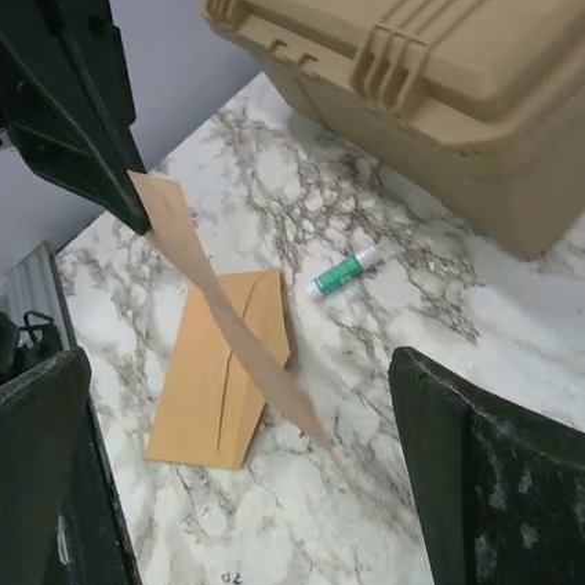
Along where the gripper points, the separation between its tips and the green-and-white tube is 29 cm.
